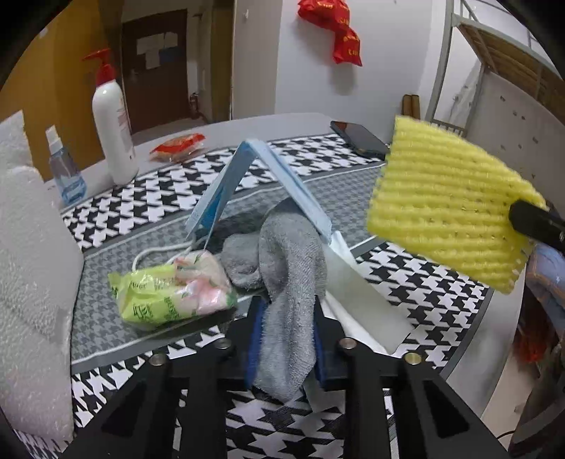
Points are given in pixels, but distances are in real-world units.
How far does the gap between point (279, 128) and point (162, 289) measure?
14.56 inches

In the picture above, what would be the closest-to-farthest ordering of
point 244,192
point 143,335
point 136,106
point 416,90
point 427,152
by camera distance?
point 427,152, point 143,335, point 244,192, point 416,90, point 136,106

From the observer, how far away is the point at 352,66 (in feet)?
3.520

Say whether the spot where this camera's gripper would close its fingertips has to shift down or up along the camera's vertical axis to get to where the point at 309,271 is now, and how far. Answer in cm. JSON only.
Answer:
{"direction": "up", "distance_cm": 2.2}

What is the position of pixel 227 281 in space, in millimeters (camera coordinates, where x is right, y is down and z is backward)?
(-34, 22, -127)

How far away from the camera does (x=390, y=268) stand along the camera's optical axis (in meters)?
0.167

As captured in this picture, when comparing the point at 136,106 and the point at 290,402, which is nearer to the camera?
the point at 290,402

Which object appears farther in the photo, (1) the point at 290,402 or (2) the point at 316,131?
(2) the point at 316,131

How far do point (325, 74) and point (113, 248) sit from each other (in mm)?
1490

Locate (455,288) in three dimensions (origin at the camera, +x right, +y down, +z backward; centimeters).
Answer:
(16.0, 4.0, -15.5)

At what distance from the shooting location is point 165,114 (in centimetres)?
266.8

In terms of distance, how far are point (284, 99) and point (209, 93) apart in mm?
1717

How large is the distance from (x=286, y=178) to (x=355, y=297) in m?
0.092

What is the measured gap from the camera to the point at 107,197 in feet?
0.700

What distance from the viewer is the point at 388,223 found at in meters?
0.089

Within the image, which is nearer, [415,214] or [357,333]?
[415,214]

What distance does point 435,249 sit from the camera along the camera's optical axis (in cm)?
8.4

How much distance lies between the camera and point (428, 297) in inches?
5.85

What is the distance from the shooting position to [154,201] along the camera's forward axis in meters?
0.209

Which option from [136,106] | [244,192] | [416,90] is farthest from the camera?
[136,106]

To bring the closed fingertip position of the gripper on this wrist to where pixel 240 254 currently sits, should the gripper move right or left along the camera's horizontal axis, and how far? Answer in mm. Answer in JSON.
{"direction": "left", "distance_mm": 30}

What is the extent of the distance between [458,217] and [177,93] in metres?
3.875

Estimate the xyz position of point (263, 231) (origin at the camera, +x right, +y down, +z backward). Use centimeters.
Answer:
(-1.3, -0.9, -13.8)

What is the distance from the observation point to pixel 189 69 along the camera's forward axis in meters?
2.324

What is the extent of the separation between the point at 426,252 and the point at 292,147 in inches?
10.98

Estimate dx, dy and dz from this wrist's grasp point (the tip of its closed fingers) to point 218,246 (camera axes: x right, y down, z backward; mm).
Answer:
(-54, -35, -41)

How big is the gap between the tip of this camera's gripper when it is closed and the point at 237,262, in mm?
43
